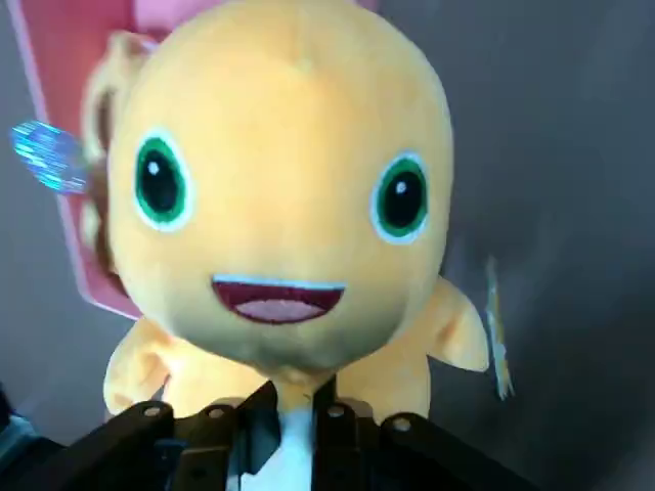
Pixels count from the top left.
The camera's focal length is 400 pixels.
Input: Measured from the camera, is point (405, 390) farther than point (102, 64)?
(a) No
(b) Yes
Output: (a) No
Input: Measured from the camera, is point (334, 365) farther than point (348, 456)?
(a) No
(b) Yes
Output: (b) Yes
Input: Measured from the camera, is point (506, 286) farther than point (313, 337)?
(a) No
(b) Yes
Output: (b) Yes
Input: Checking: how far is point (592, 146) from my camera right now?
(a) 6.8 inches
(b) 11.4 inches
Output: (b) 11.4 inches
